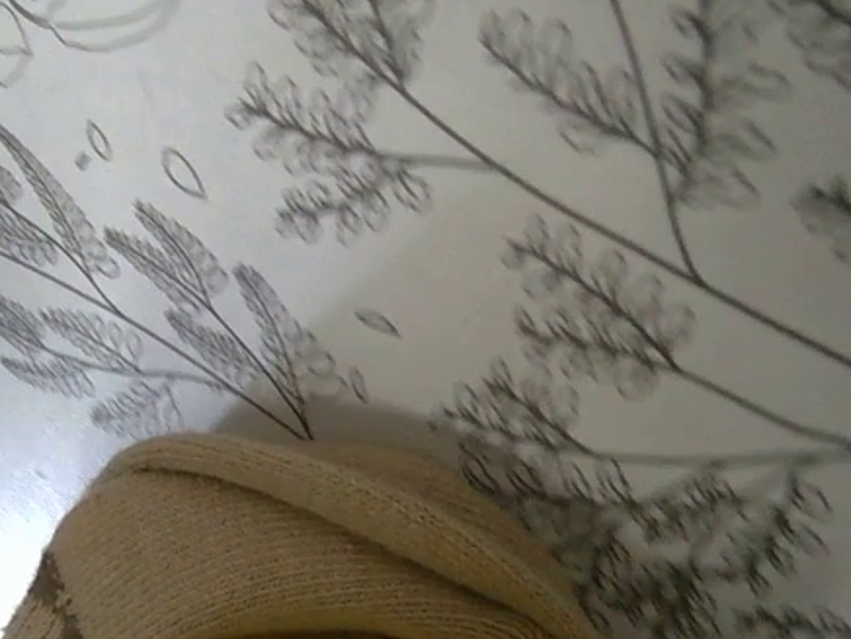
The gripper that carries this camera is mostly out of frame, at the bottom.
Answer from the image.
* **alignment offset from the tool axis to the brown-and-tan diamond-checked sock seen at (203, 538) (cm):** left: 2, then up: 2
